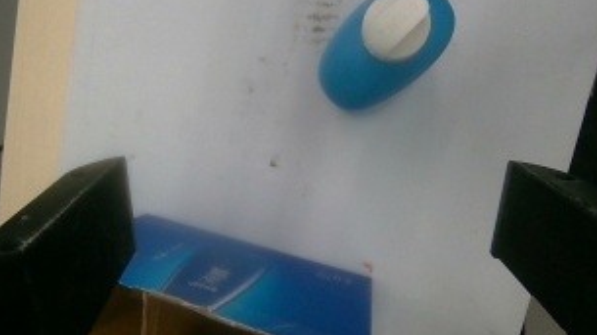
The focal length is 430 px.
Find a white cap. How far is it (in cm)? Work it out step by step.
Pixel: (396, 20)
Edges: (363, 26), (429, 26)
Size in the image = 429 - 363 = 66 px
Actual size: about 3.1 cm
Depth = focal length * actual size / size in the image = 430 * 3.1 / 66 = 20.2 cm
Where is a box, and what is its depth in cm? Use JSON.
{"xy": [233, 322], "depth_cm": 27.1}
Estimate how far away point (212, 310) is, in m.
0.28
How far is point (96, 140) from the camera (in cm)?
46.3
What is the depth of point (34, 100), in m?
0.49
